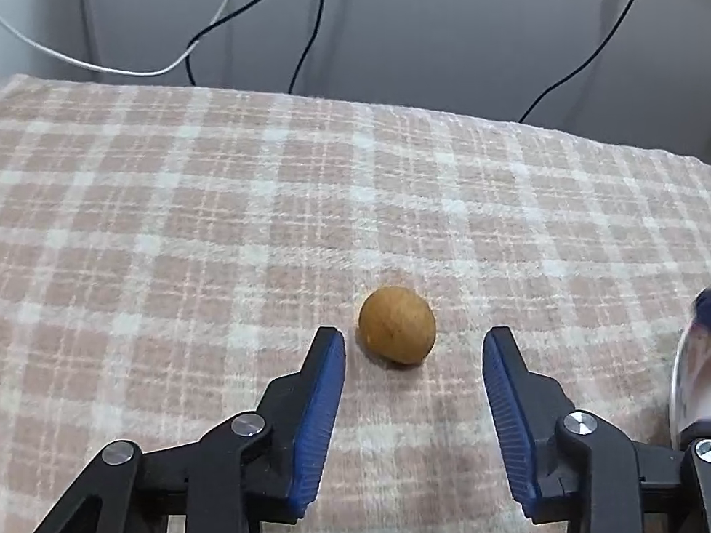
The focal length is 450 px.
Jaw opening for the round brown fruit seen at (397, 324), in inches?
1.2 inches

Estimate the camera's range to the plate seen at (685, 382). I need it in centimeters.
16.6 centimeters

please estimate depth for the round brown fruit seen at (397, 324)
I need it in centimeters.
15.6 centimeters

